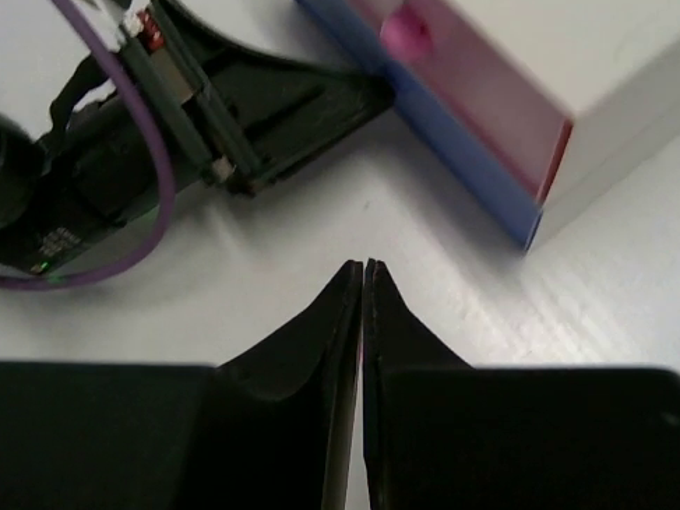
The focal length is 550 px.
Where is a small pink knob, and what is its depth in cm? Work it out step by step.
Position in the image: (407, 38)
Edge pixels: (390, 16), (421, 56)
Apparent size = sqrt((421 - 390)**2 + (56 - 16)**2) = 51 px
Physical size ~ 1.8 cm
Distance = focal length * physical size / apparent size = 550 * 1.8 / 51 = 19.4 cm
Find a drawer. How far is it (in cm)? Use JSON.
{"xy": [521, 215], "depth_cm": 25.2}
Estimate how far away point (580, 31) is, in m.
0.14
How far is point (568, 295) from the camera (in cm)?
27.9
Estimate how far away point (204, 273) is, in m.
0.32
